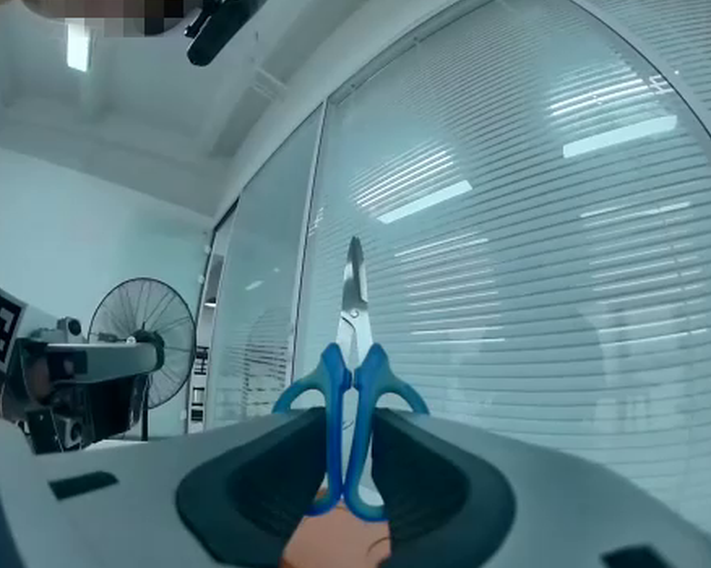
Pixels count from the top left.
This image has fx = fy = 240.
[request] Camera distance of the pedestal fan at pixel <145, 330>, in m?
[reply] 1.128 m.
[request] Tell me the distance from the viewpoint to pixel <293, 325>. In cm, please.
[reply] 78.9 cm.
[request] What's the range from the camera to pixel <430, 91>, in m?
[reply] 0.589 m.
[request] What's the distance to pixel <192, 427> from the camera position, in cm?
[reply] 174.3 cm.
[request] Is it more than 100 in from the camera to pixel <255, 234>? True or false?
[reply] False.
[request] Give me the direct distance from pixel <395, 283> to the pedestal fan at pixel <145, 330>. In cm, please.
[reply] 144.7 cm.
